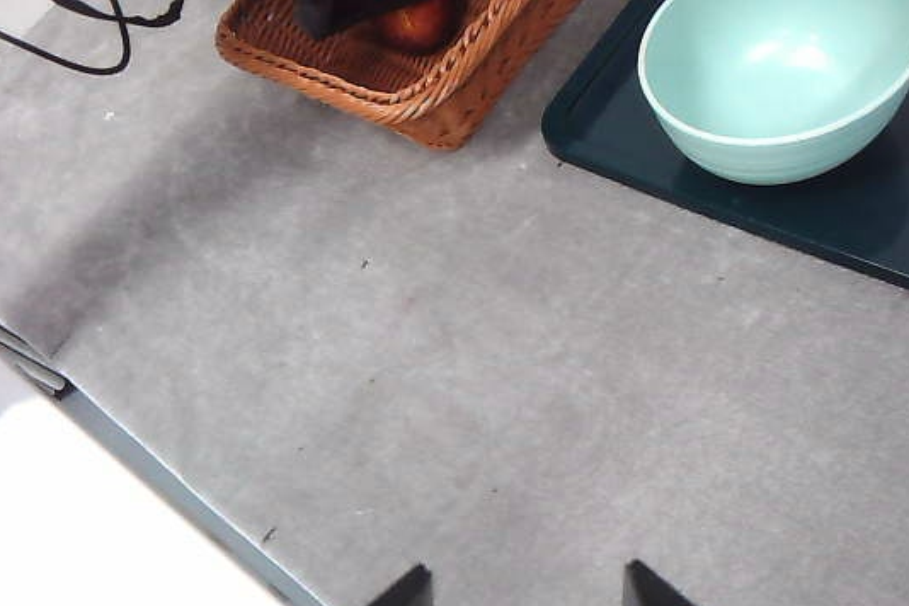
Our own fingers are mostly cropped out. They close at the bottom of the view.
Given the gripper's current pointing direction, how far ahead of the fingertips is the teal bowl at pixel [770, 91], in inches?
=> 12.3 in
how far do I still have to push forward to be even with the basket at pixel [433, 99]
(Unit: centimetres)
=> 30.8 cm
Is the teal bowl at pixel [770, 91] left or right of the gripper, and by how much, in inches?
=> 4.8 in to the right
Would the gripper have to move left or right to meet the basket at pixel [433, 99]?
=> left
